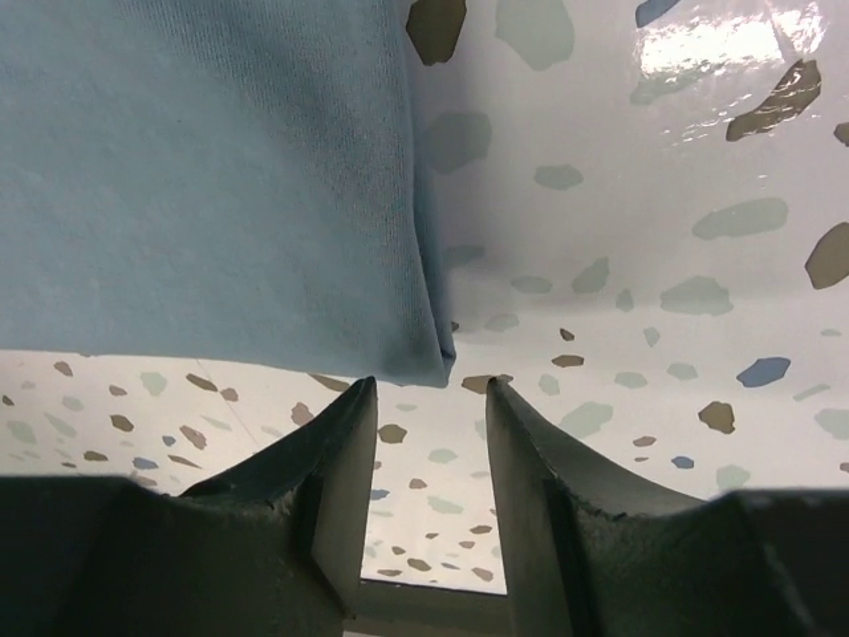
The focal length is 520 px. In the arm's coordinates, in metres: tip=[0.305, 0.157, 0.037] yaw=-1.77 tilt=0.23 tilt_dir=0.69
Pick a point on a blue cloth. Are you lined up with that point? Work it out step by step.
Blue cloth: pixel (214, 189)
Spot straight below the gripper: (434, 373)
Gap right in the picture ≈ -0.054 m
Gap up in the picture ≈ 0.054 m
Picture right, in the arm's axes = (cos(yaw), sin(yaw)) = (cos(-1.77), sin(-1.77)) = (-0.198, -0.980)
Picture up, in the arm's axes = (-sin(yaw), cos(yaw)) = (0.980, -0.198)
Move = gap right × picture right + gap up × picture up = -0.054 × (-0.198, -0.980) + 0.054 × (0.980, -0.198) = (0.064, 0.042) m
Target = tip + move = (0.305, 0.157) + (0.064, 0.042) = (0.369, 0.199) m
Distance to move = √(0.064² + 0.042²) = 0.077 m
Lined up (within 0.02 m)? 0.077 ≥ 0.02, so no
